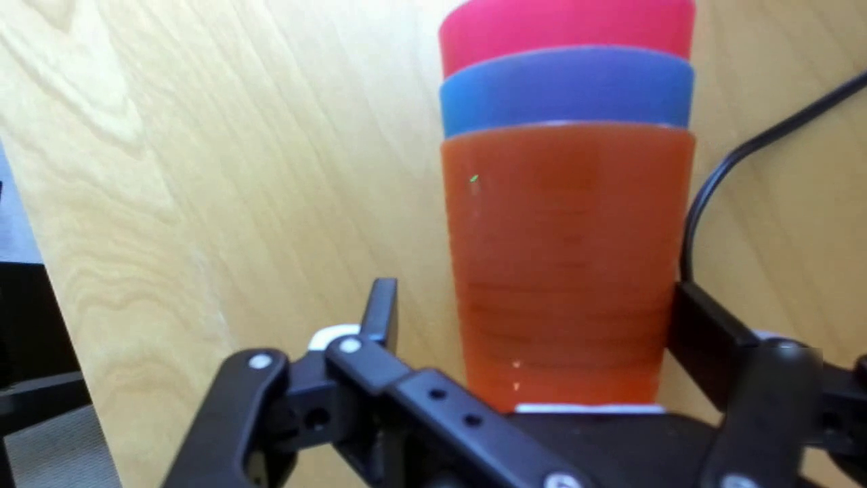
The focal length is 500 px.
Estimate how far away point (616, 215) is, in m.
0.126
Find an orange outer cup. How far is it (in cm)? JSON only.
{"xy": [567, 192], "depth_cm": 12.5}
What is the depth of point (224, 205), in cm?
21.0
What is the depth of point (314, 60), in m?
0.209
